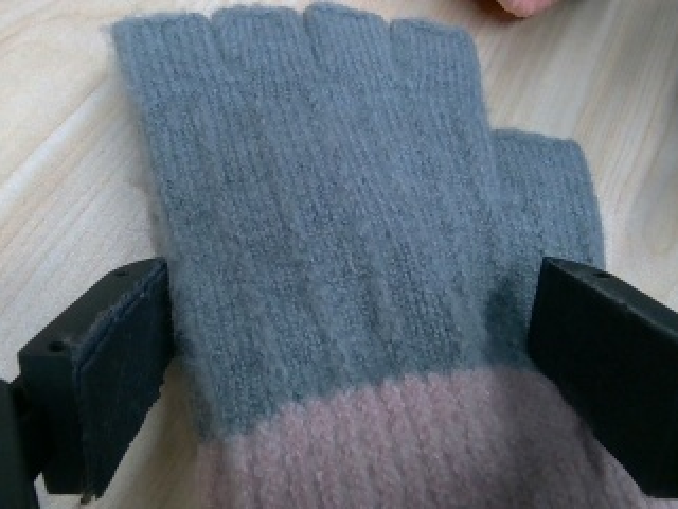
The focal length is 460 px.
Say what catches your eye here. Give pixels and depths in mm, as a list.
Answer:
- grey knit glove [350,202]: 92 mm

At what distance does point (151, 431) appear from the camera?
0.097 meters

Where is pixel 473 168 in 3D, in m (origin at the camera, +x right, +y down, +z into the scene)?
(0.030, -0.019, 0.104)

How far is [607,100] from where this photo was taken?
15.0 cm

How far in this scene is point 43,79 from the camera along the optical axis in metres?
0.118

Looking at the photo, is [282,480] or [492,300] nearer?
[282,480]

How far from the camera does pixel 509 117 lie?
14.1 cm

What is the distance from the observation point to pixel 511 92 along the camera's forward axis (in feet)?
0.474

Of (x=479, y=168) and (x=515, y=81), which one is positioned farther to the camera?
(x=515, y=81)

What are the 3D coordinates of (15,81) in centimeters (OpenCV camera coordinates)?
(-8.6, -4.6, 11.7)

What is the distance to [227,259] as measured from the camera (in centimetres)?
8.7

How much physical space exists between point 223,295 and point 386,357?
32mm

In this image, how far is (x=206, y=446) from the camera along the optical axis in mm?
79

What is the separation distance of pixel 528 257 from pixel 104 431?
0.282 feet

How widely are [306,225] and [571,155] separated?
6.9 centimetres

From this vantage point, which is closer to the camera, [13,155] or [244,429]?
[244,429]

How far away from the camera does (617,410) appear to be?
2.94 inches

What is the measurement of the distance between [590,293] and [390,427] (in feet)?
0.134
